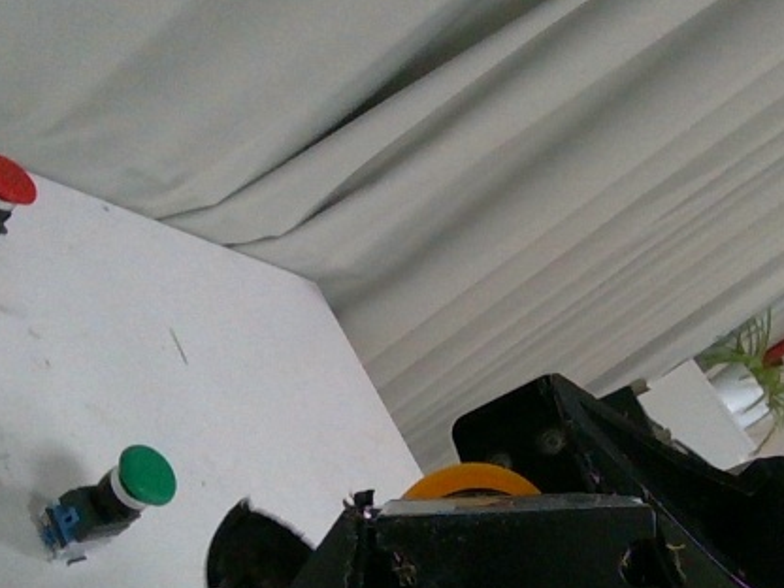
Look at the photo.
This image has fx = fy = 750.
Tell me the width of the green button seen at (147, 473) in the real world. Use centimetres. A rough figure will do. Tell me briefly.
The green button seen at (147, 473) measures 4 centimetres across.
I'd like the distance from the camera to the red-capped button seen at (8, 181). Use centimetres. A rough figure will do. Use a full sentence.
The distance between the lens and the red-capped button seen at (8, 181) is 46 centimetres.
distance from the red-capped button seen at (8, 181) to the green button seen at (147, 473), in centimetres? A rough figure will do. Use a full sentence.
In the real scene, the red-capped button seen at (8, 181) and the green button seen at (147, 473) are separated by 21 centimetres, point to point.
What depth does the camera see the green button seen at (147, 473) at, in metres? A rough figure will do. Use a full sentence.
The estimated depth of the green button seen at (147, 473) from the camera is 0.41 metres.
